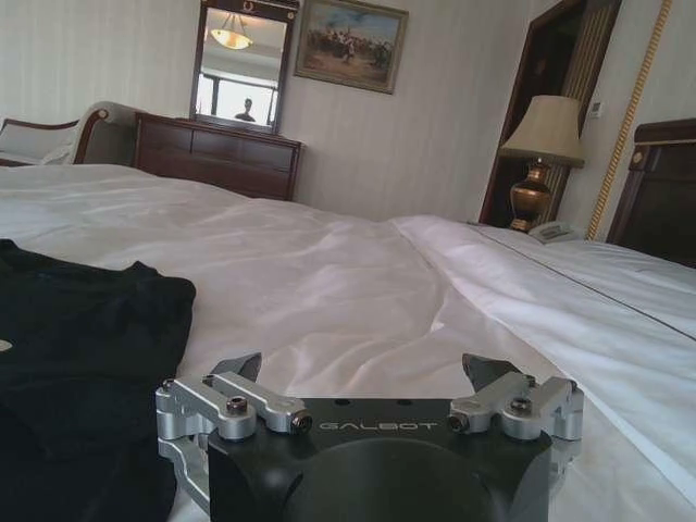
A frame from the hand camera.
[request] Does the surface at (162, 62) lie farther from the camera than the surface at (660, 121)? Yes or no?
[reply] Yes.
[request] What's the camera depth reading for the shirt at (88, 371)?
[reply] 1.0 ft.
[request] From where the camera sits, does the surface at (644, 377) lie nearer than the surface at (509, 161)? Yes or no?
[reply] Yes.
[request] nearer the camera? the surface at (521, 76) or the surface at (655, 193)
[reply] The surface at (655, 193).
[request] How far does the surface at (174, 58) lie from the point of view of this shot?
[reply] 10.8 ft.
